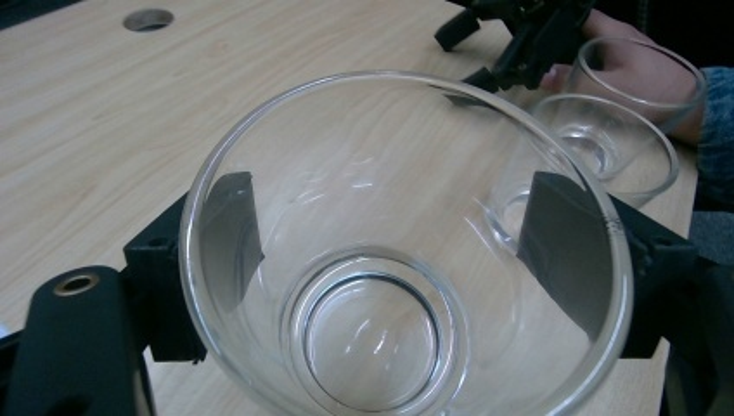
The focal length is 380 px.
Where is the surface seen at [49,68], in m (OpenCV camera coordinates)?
(-0.283, -0.124, 0.332)

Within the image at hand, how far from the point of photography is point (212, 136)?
0.958 feet

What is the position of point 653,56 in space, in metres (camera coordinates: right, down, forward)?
(0.200, -0.106, 0.261)

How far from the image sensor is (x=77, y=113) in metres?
0.300

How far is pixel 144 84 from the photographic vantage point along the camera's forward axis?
32.6 centimetres

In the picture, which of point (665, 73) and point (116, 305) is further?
point (665, 73)

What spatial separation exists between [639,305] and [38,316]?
10.7 centimetres

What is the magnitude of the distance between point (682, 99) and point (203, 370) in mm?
340

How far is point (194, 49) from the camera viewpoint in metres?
0.362

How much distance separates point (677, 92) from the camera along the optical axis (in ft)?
0.831

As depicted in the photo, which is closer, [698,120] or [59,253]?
[59,253]

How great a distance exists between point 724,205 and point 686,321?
1.068 ft

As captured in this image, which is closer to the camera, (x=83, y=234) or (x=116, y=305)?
(x=116, y=305)

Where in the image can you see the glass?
(399,286)

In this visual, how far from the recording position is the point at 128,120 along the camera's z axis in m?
0.299

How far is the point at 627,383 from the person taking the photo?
19.8 cm

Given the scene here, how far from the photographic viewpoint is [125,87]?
0.322 meters

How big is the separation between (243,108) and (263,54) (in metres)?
0.081
